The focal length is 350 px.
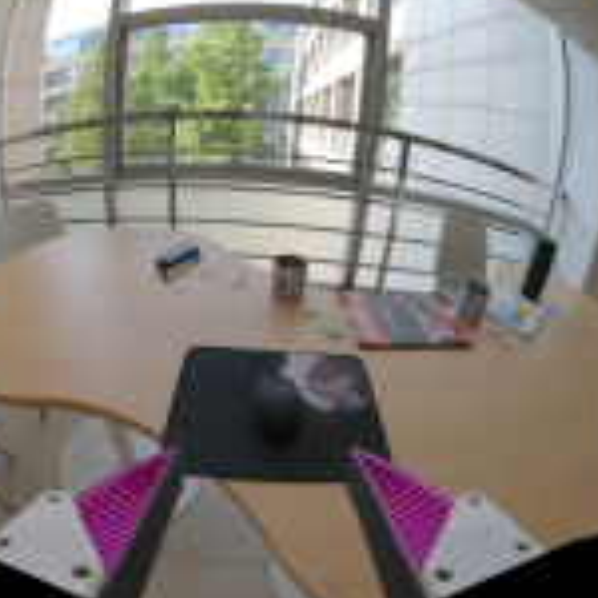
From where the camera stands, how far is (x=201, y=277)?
802 mm

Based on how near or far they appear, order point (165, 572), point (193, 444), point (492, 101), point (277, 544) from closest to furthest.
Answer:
point (277, 544) → point (193, 444) → point (165, 572) → point (492, 101)

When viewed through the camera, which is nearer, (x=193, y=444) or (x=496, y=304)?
(x=193, y=444)

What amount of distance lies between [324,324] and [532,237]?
2.405 m

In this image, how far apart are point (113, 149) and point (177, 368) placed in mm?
1822

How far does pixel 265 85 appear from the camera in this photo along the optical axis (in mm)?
1687

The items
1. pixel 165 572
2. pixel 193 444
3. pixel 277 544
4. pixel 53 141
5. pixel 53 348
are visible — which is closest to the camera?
pixel 277 544

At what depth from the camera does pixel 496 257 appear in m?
2.222

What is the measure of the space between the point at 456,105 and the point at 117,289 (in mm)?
3029

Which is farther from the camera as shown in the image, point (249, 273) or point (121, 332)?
point (249, 273)

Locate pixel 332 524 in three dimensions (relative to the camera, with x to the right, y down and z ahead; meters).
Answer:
(0.044, 0.248, 0.329)

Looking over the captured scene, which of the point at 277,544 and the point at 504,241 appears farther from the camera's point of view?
the point at 504,241

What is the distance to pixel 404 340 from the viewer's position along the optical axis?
66.0 centimetres

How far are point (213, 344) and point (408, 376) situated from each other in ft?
1.130

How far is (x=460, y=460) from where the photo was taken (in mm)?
423

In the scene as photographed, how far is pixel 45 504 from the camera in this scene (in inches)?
2.90

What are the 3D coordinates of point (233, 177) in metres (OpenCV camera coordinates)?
(-0.366, -0.711, 1.917)

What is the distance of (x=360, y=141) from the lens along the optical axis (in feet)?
6.127

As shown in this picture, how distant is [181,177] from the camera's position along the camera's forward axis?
1.877 m

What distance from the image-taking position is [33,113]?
5.004ft

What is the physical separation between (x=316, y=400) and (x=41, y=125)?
2377mm

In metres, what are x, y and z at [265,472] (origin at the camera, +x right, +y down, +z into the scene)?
(-0.037, 0.206, 0.380)

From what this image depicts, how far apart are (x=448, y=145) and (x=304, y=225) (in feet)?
3.357
